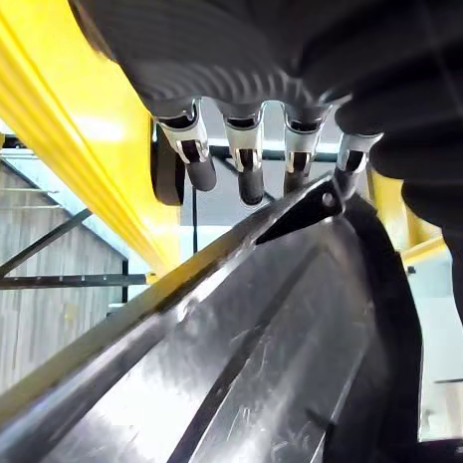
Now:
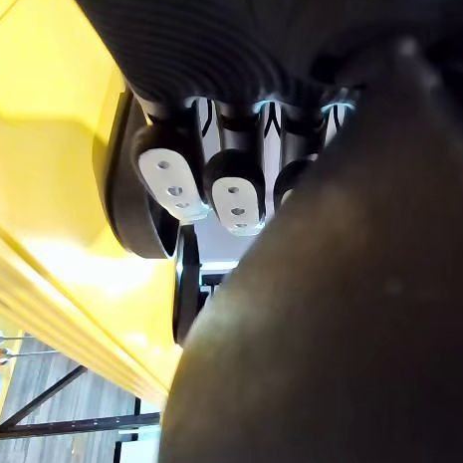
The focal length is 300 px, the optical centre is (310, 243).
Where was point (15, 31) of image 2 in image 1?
out of view
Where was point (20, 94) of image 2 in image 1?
out of view
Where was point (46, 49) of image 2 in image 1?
out of view
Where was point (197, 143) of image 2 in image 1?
on the gripper
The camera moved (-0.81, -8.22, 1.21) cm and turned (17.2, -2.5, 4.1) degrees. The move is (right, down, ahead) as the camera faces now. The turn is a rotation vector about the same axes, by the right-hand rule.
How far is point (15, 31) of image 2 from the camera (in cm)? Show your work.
Match in image 1: out of view, so can't triangulate
Depth by eye ≈ 14.8 cm
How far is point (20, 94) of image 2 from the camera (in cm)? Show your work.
Match in image 1: out of view, so can't triangulate
Depth by eye ≈ 15.5 cm
